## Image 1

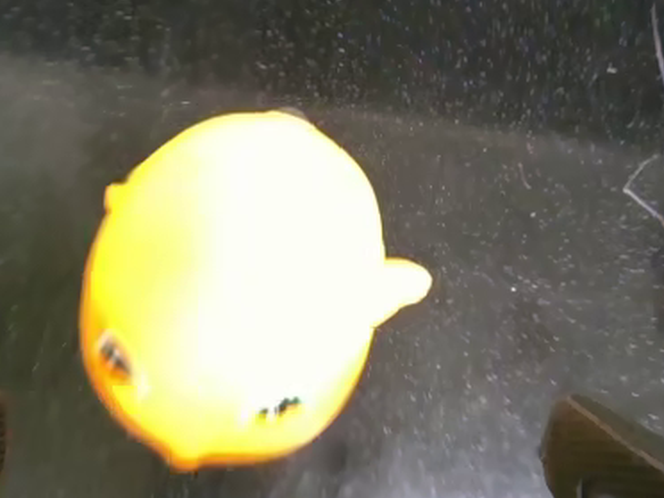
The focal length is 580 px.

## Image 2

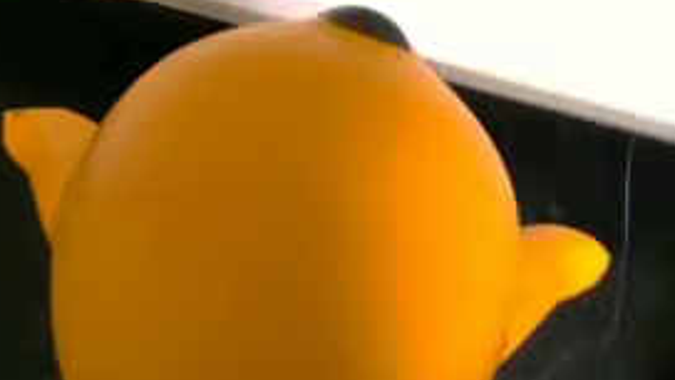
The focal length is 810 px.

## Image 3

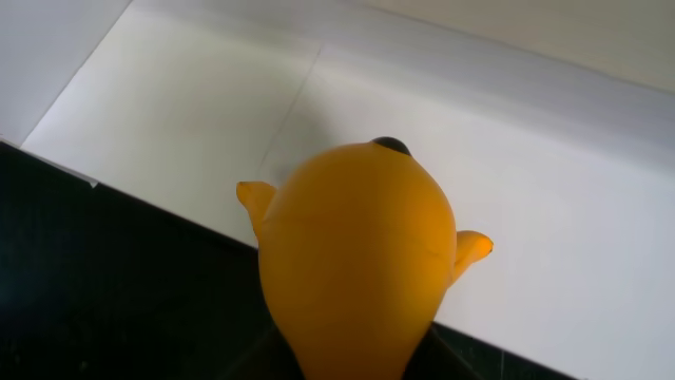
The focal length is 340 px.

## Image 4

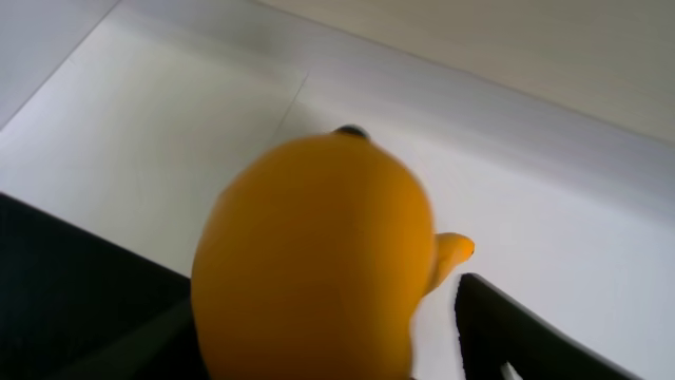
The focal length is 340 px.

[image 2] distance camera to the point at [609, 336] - 28.7 cm
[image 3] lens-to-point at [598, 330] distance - 18.1 cm
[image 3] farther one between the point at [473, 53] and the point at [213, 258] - the point at [213, 258]
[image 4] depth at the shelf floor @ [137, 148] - 21.7 cm
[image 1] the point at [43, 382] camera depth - 21.2 cm
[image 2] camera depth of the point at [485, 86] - 20.9 cm
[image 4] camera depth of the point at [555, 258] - 19.3 cm
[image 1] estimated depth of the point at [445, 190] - 26.1 cm
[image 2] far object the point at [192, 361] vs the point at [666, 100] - the point at [666, 100]
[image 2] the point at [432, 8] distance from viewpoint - 20.5 cm
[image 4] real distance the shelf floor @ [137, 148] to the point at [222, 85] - 7.0 cm
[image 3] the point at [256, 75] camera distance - 24.9 cm
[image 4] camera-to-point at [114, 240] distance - 19.3 cm
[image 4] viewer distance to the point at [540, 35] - 19.7 cm
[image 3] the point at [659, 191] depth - 20.5 cm
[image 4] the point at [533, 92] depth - 23.4 cm
